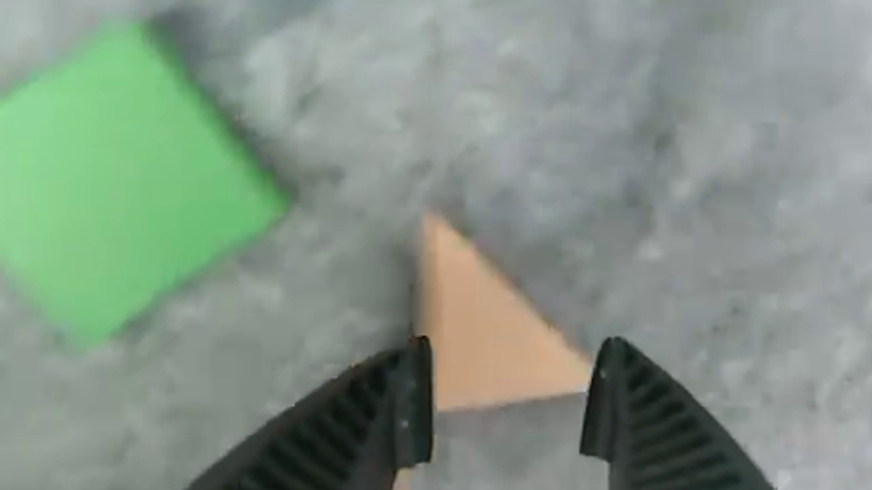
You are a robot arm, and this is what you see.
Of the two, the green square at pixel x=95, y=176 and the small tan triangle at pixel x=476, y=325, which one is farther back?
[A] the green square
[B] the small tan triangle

B

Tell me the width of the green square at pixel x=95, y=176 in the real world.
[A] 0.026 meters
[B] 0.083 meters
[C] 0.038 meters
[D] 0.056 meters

C

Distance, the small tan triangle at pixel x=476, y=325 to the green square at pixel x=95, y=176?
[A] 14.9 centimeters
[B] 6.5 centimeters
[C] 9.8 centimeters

B

